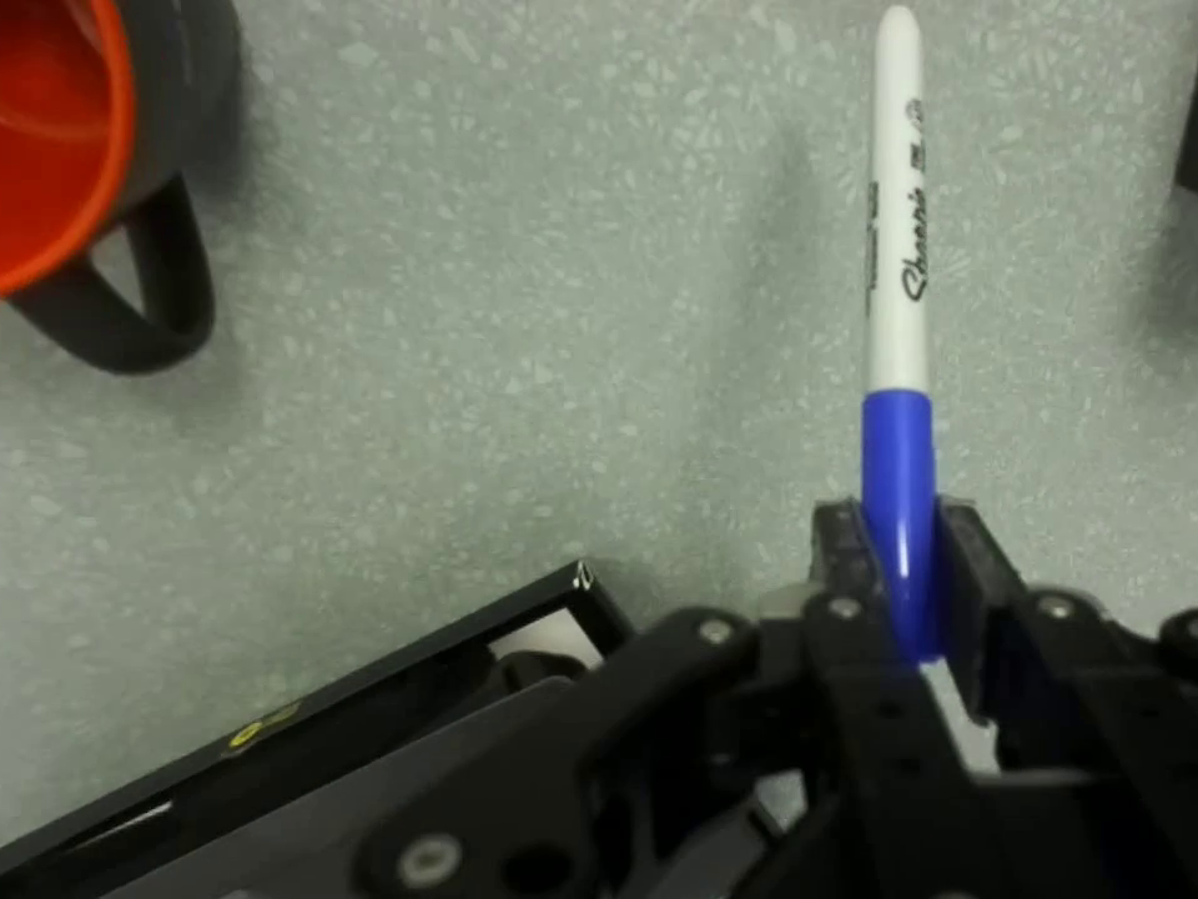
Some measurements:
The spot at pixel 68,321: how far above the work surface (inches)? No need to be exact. 3 inches.
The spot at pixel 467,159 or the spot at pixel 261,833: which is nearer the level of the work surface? The spot at pixel 467,159.
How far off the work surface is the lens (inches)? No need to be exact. 10 inches.
